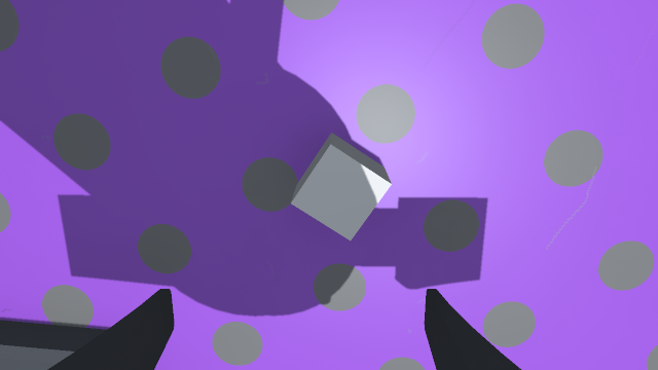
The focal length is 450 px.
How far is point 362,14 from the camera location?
142 mm

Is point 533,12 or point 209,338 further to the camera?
point 209,338

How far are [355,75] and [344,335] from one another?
0.096 m

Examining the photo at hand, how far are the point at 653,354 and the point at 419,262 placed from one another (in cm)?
9.7

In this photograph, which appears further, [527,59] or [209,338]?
[209,338]

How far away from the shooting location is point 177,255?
0.540 feet

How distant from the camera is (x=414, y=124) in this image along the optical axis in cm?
15.0

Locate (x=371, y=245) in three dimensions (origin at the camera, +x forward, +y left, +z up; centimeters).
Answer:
(16.2, -1.5, -2.1)

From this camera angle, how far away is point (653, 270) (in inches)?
6.41

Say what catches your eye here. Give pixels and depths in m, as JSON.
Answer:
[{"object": "block", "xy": [340, 187], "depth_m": 0.134}]

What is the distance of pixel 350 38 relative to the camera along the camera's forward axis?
0.143 metres

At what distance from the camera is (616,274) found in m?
0.163

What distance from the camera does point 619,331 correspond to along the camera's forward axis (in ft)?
0.556

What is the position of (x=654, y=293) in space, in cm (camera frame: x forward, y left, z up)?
(16.5, -11.8, -3.9)

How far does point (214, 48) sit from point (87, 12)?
41 mm

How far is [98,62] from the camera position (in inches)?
5.78
